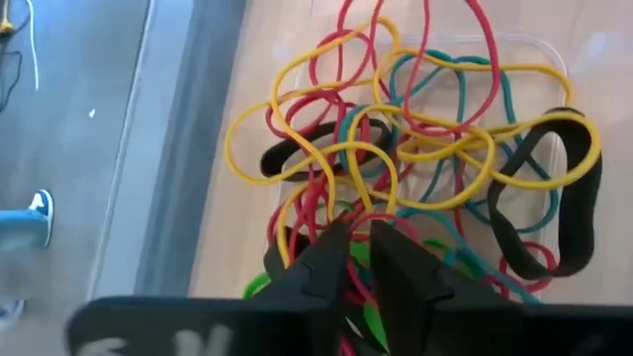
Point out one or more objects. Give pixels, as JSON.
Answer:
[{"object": "tangled coloured rubber bands", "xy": [415, 148]}]

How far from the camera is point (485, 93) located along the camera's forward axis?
128 mm

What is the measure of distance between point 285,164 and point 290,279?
0.081 m

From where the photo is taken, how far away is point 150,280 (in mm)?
174

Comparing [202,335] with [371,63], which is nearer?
[202,335]

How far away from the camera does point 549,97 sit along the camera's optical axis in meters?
0.121

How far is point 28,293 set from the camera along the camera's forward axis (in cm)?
21.4

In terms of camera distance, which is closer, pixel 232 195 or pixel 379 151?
pixel 379 151

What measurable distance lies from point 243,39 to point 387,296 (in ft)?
0.506

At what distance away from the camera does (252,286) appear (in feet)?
0.489

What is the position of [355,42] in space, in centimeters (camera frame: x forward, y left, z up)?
(15.0, -1.7, 6.6)

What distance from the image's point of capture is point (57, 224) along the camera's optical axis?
0.212 metres

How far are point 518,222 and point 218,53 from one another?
0.169 metres

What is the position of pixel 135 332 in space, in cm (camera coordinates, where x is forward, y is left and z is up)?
(3.6, 2.1, -1.7)

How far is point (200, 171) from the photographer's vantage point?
0.571 ft

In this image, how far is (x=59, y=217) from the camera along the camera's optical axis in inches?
8.36

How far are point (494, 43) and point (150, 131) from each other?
176mm

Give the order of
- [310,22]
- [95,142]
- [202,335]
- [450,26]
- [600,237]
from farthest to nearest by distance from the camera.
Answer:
1. [95,142]
2. [310,22]
3. [450,26]
4. [600,237]
5. [202,335]
